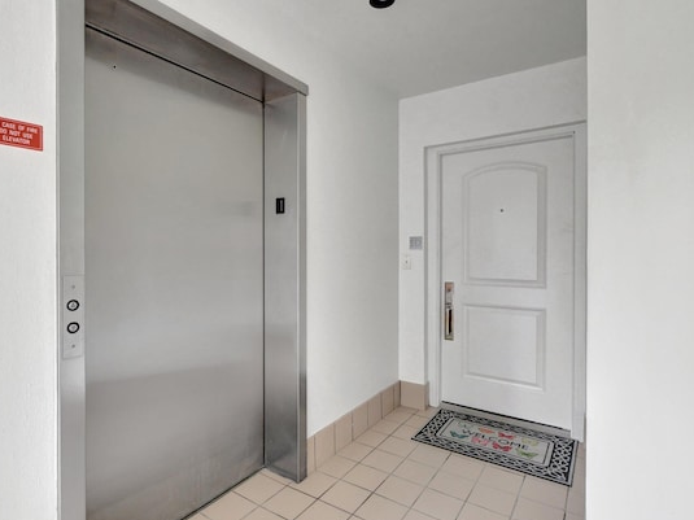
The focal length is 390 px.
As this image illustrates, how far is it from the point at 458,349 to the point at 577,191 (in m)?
1.35

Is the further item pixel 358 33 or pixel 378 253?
pixel 378 253

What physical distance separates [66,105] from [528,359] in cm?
286

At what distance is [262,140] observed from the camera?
2.08 m

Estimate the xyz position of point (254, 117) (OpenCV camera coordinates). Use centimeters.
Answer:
(-49, -76, 204)

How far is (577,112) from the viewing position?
8.06 feet

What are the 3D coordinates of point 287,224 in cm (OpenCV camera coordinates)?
(-31, -18, 203)

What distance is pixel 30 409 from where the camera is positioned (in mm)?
1088

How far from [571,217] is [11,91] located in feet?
9.23

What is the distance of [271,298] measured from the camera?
208cm

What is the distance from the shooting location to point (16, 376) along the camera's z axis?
1058mm

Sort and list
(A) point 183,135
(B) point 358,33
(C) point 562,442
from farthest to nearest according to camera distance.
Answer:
(C) point 562,442, (B) point 358,33, (A) point 183,135

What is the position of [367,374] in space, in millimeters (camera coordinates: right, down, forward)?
(137, 772, 2653)

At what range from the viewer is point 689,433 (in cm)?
114

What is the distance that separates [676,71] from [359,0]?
1289mm

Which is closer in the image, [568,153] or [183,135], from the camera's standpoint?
[183,135]

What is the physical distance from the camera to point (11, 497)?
1.05m

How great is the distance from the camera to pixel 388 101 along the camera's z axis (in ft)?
9.55

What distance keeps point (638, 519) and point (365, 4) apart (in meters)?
2.23

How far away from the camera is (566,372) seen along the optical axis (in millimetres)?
2597

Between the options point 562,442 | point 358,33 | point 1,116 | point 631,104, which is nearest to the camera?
point 1,116

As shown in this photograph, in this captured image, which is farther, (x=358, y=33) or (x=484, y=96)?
(x=484, y=96)

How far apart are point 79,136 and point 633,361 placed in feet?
5.92
